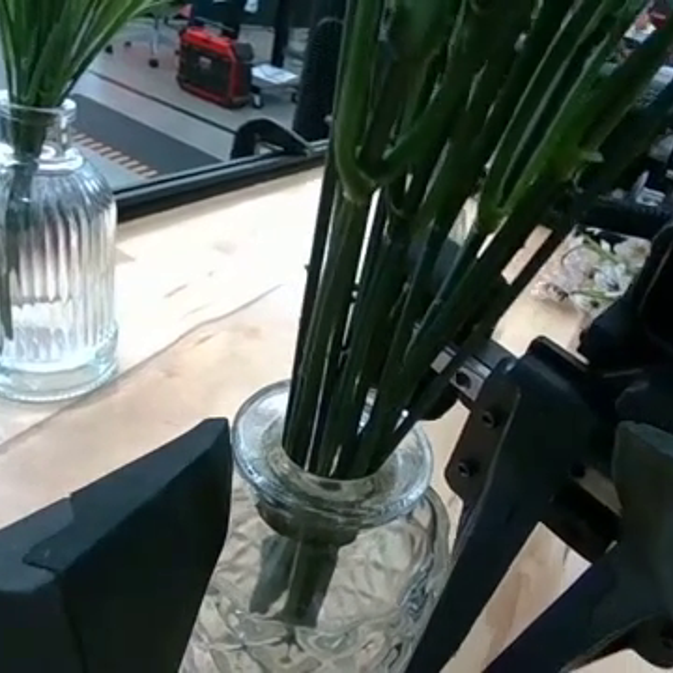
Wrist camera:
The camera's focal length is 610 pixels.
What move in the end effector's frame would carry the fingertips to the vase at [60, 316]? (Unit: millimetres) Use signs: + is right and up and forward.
-151, -27, 162

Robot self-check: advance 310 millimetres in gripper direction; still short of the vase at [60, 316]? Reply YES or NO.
NO.

